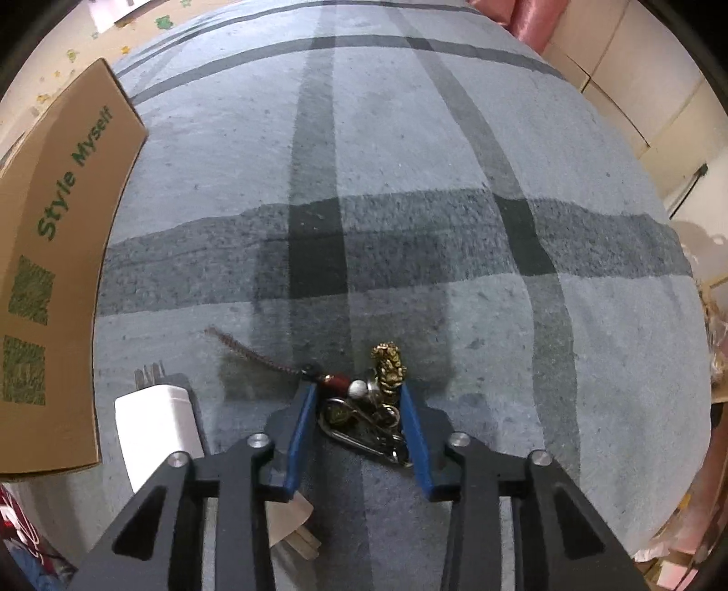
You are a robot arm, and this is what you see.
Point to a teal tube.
Not in view

Find the distance between the spot at pixel (432, 220) and the camera. Answer in cm. A rough figure will do. Digits only.
13

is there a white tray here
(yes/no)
No

Locate a keychain with one point.
(364, 411)

Locate the bedspread and estimate the distance from the camera (cm).
(409, 181), 14 cm

